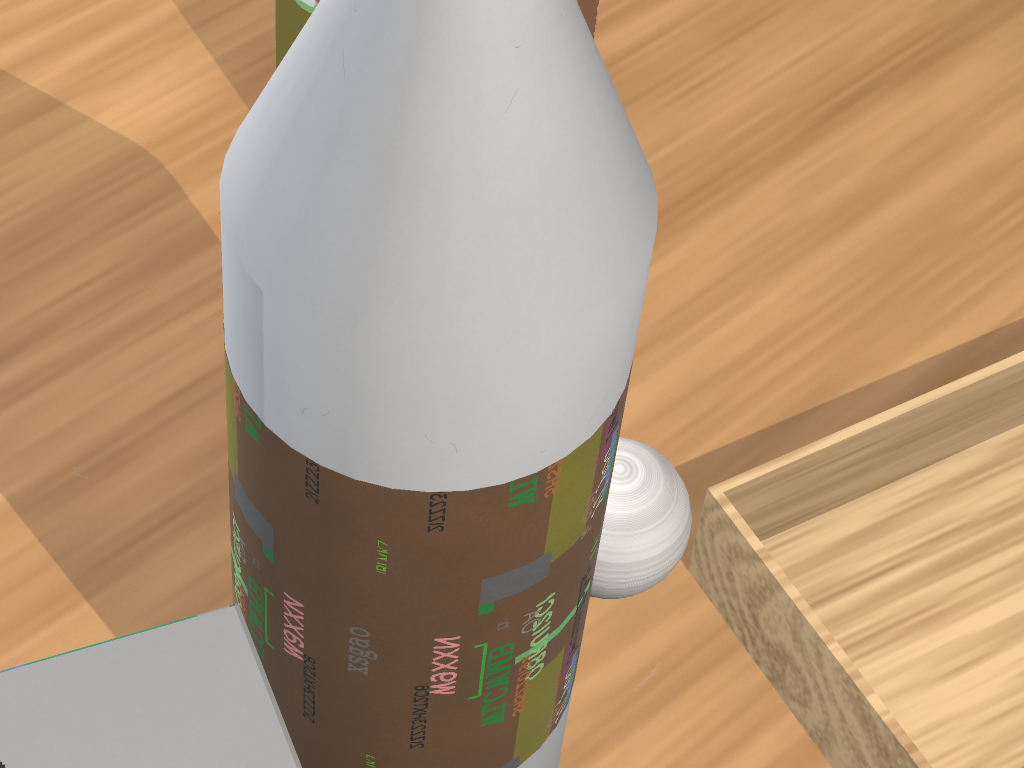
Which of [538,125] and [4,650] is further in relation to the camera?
[4,650]

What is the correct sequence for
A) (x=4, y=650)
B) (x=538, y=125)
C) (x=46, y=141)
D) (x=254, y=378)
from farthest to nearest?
(x=46, y=141), (x=4, y=650), (x=254, y=378), (x=538, y=125)

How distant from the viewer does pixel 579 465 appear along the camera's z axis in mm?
411

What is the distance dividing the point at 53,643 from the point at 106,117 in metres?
0.18

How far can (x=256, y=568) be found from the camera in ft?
1.45

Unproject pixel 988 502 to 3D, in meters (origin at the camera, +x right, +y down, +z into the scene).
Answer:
(0.124, 0.031, 0.591)

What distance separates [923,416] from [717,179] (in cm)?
12.0

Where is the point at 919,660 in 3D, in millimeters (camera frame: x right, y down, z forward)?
(100, 68, 559)

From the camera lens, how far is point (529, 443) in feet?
1.29

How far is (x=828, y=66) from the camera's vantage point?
698 mm

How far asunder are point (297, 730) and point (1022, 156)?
0.32 meters

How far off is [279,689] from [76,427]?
146 millimetres

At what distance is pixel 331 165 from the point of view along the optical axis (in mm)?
360

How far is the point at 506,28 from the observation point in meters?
0.35

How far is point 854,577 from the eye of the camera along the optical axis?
0.57 m

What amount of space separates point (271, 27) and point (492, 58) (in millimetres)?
355

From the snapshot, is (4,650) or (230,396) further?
(4,650)

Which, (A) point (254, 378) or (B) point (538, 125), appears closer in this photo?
(B) point (538, 125)

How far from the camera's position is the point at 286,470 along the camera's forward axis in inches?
16.03

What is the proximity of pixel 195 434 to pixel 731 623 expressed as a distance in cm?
14.7

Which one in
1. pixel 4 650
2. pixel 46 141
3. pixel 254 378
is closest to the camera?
pixel 254 378

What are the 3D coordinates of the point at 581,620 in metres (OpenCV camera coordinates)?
(0.014, 0.049, 0.472)

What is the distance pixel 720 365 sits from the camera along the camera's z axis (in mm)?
618
